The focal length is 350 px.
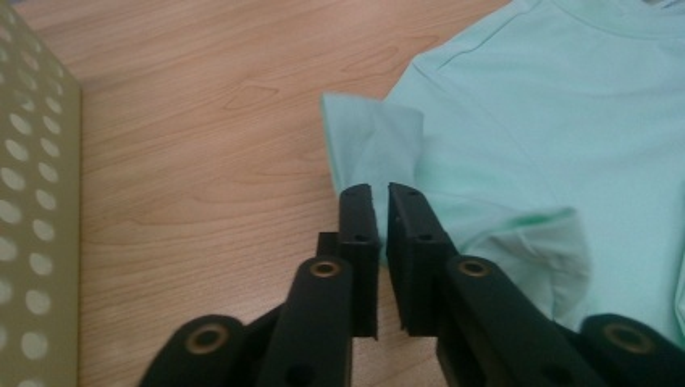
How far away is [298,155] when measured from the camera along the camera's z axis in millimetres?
171

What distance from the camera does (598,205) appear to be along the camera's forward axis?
144 mm

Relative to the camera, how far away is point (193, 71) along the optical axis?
20.9cm

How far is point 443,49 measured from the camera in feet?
0.65

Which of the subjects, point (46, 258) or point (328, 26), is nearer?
point (46, 258)

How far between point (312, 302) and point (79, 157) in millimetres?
182

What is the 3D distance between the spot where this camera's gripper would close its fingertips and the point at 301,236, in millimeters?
47

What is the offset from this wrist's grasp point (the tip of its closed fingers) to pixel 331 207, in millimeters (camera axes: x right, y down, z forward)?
(-15, 0, 43)

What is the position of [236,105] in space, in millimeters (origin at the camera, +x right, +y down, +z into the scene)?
(-57, -48, 192)

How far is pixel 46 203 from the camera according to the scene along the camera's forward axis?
0.14 m

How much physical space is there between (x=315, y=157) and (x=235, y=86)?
0.07 metres

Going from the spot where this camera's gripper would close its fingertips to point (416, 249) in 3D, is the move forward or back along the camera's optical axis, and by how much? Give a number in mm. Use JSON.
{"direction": "back", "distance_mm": 39}

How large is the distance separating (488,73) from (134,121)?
19.5 cm

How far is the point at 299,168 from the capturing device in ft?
0.55

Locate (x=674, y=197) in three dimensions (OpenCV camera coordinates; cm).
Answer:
(13.7, 0.2, 14.3)

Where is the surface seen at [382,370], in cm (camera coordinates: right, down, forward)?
(1.4, 6.2, 12.1)

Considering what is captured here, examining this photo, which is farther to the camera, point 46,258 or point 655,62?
point 655,62

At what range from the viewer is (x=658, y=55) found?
0.18m

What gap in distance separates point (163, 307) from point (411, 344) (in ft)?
0.32

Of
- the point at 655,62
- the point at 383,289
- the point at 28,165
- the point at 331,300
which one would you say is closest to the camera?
the point at 331,300

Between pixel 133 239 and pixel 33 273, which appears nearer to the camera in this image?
pixel 33 273

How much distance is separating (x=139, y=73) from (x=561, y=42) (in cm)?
24.7

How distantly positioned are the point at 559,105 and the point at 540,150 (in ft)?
0.10

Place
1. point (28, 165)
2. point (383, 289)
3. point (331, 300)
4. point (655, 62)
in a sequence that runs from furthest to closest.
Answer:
point (655, 62), point (28, 165), point (383, 289), point (331, 300)

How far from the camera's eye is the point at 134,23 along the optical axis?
0.786 ft

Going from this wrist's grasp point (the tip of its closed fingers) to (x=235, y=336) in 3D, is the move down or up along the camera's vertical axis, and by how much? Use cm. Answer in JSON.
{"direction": "down", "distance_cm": 1.7}

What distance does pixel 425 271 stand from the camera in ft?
0.24
